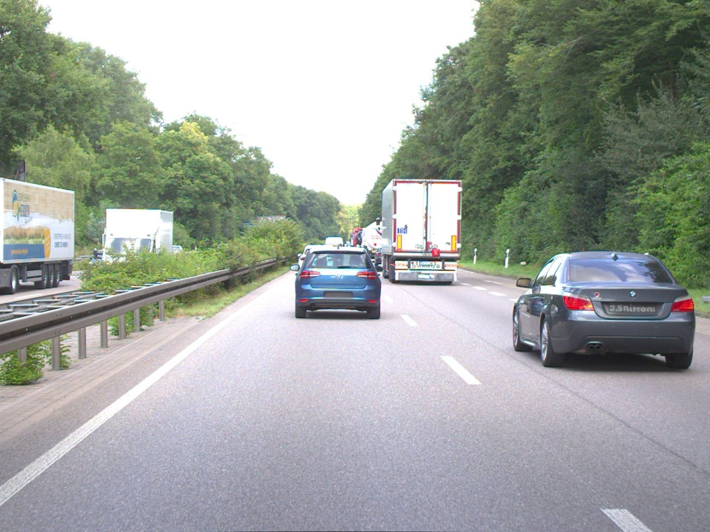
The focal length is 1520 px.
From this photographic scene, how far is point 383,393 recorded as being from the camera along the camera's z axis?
15603mm

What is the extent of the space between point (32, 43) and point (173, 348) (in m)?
59.0

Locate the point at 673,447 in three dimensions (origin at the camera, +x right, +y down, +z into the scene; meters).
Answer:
(2.42, 1.38, 11.60)

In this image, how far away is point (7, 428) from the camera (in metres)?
12.5

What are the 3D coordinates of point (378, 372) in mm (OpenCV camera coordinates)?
(276, 1254, 18102)

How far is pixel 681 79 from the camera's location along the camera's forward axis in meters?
59.9

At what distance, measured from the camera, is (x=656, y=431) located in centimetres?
1268

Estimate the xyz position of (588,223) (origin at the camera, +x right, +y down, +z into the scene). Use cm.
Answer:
(1046, -189, 6848)

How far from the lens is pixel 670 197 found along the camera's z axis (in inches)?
1980

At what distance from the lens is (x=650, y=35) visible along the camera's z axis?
5863 cm

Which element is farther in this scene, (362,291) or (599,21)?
(599,21)

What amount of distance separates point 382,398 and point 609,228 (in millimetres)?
53190

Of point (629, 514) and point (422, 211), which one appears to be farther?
point (422, 211)

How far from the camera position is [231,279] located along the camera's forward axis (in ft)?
135

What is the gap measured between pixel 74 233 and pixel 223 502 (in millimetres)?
53659

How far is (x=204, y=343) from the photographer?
2239cm

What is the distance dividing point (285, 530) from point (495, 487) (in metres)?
1.95

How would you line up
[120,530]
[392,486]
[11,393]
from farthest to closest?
[11,393] > [392,486] > [120,530]

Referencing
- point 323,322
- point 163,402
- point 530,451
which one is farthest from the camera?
point 323,322

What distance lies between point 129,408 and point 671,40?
48.3 metres

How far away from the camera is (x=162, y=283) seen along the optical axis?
93.7 ft

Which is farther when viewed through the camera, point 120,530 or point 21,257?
point 21,257

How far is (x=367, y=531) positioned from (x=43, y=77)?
71.4 m
